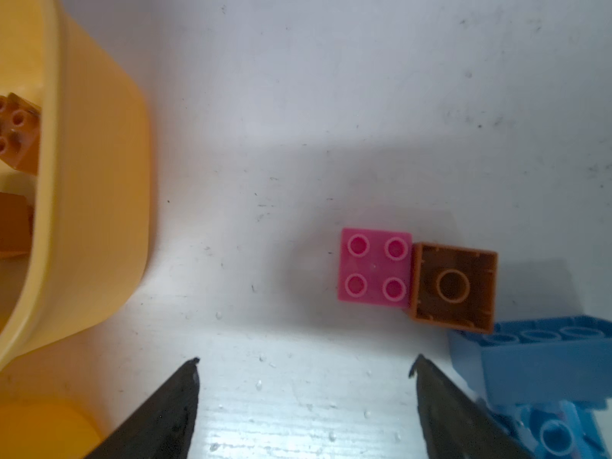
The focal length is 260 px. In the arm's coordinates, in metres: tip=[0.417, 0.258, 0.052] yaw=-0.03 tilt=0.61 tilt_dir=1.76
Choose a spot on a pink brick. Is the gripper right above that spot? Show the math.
Pink brick: at (376, 266)
Where the gripper would land: (320, 342)
Gap right in the image ≈ 0.028 m
Gap up in the image ≈ 0.037 m
Image right, in the arm's axes = (cos(yaw), sin(yaw)) = (cos(-0.03), sin(-0.03)) = (1.000, -0.030)
Image up, in the arm's axes = (-sin(yaw), cos(yaw)) = (0.030, 1.000)
Move = gap right × image right + gap up × image up = 0.028 × (1.000, -0.030) + 0.037 × (0.030, 1.000) = (0.029, 0.036) m
New position = tip + move = (0.417, 0.258) + (0.029, 0.036) = (0.446, 0.294) m
Length of the move = √(0.029² + 0.036²) = 0.046 m
Lined up (within 0.02 m)? 0.046 ≥ 0.02, so no
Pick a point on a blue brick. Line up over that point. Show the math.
Blue brick: at (563, 357)
Where the gripper would land: (320, 342)
Gap right in the image ≈ 0.095 m
Gap up in the image ≈ 0.006 m (measured in the arm's xy plane; from this camera angle, the point appears below the landing spot)
Image right, in the arm's axes = (cos(yaw), sin(yaw)) = (cos(-0.03), sin(-0.03)) = (1.000, -0.030)
Image up, in the arm's axes = (-sin(yaw), cos(yaw)) = (0.030, 1.000)
Move = gap right × image right + gap up × image up = 0.095 × (1.000, -0.030) + 0.006 × (0.030, 1.000) = (0.095, 0.003) m
New position = tip + move = (0.417, 0.258) + (0.095, 0.003) = (0.512, 0.261) m
Length of the move = √(0.095² + 0.003²) = 0.095 m
Lined up already (within 0.02 m)? 0.095 ≥ 0.02, so no
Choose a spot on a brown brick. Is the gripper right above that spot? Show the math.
Brown brick: at (454, 287)
Where the gripper would land: (320, 342)
Gap right in the image ≈ 0.061 m
Gap up in the image ≈ 0.029 m
Image right, in the arm's axes = (cos(yaw), sin(yaw)) = (cos(-0.03), sin(-0.03)) = (1.000, -0.030)
Image up, in the arm's axes = (-sin(yaw), cos(yaw)) = (0.030, 1.000)
Move = gap right × image right + gap up × image up = 0.061 × (1.000, -0.030) + 0.029 × (0.030, 1.000) = (0.062, 0.027) m
New position = tip + move = (0.417, 0.258) + (0.062, 0.027) = (0.479, 0.285) m
Length of the move = √(0.062² + 0.027²) = 0.068 m
Lined up (within 0.02 m)? 0.068 ≥ 0.02, so no
